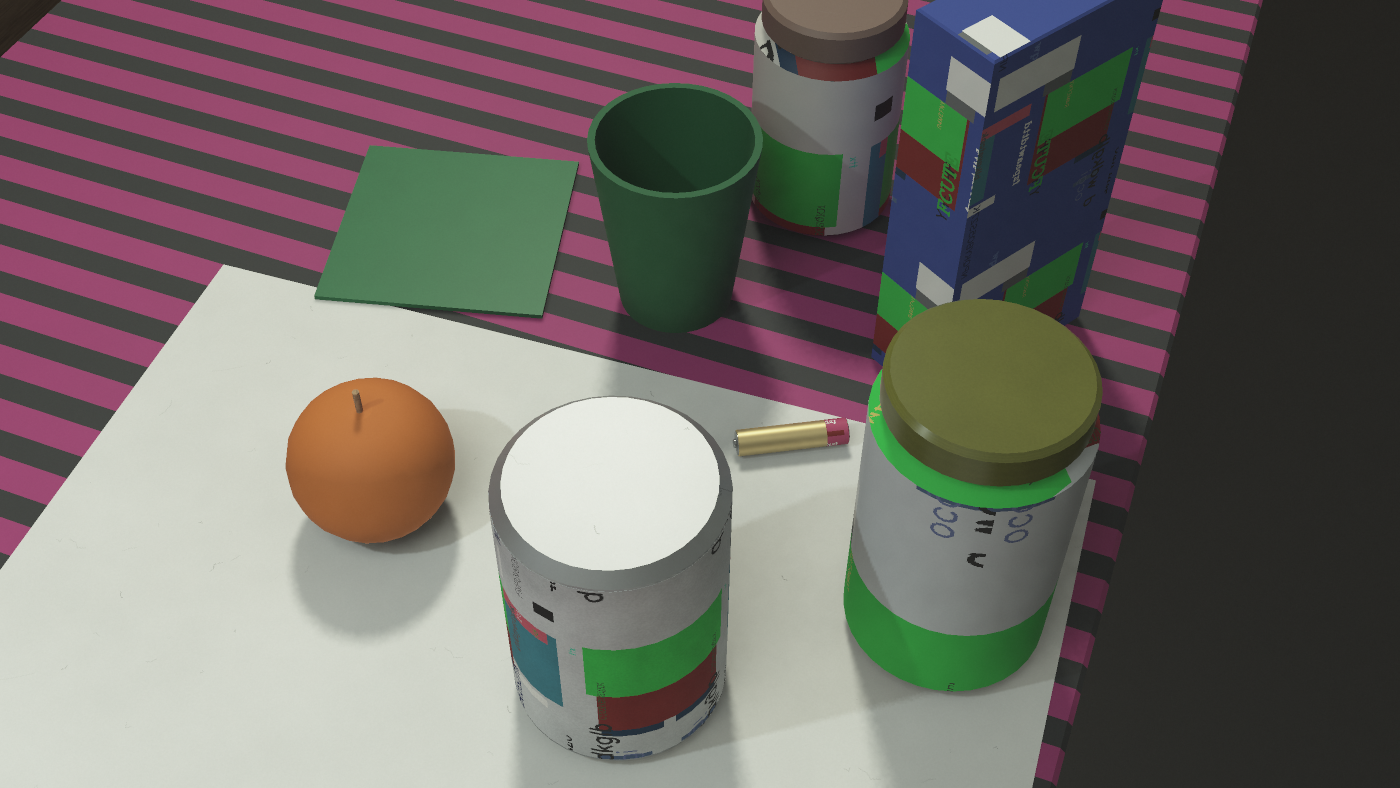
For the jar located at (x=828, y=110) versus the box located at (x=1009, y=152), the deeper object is the jar.
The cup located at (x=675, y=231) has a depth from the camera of 62.6 centimeters.
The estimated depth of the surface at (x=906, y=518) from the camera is 50.3 centimeters.
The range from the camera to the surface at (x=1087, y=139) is 59.5 centimeters.
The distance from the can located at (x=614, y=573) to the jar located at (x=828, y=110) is 26.4 centimeters.
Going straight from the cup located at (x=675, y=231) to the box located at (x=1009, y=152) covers 13.4 centimeters.
